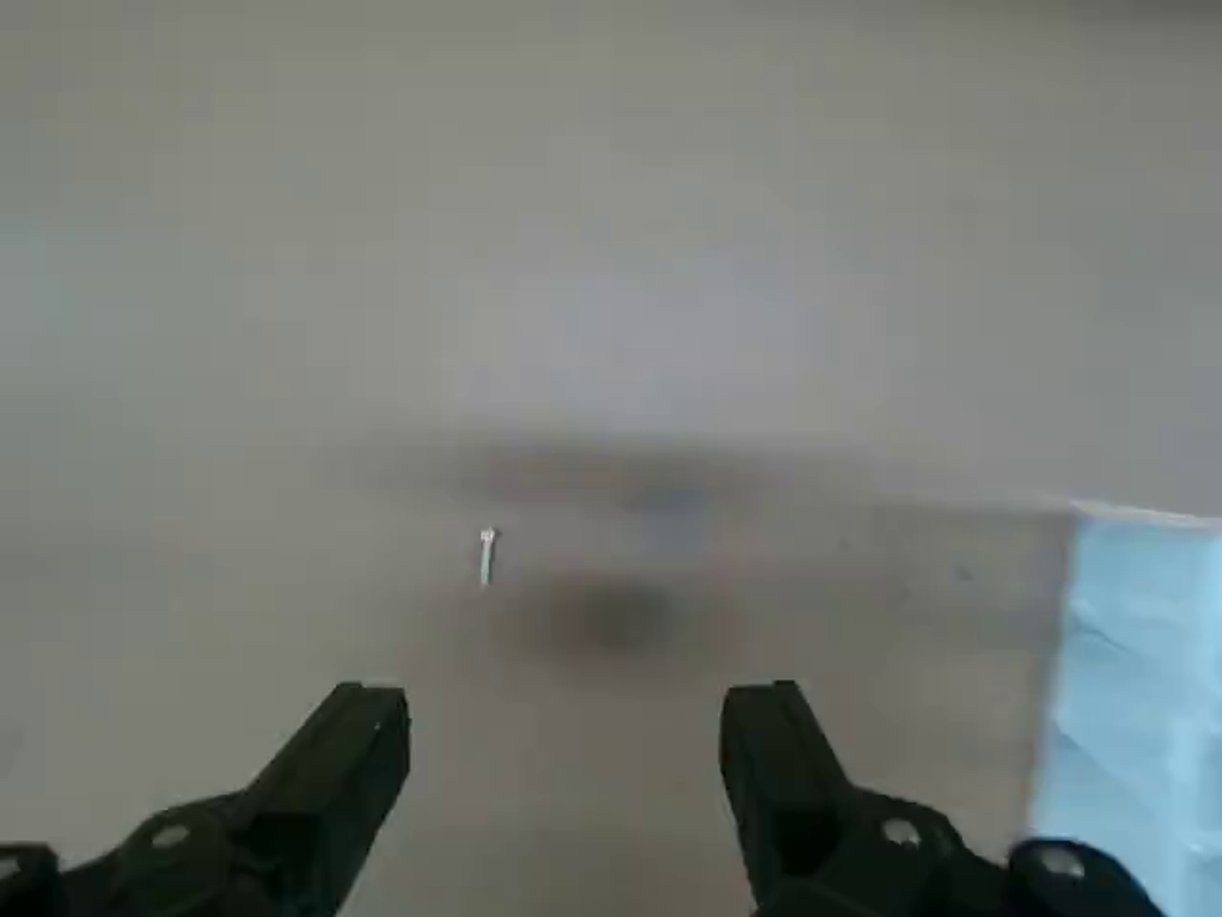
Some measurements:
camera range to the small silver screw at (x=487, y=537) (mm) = 365
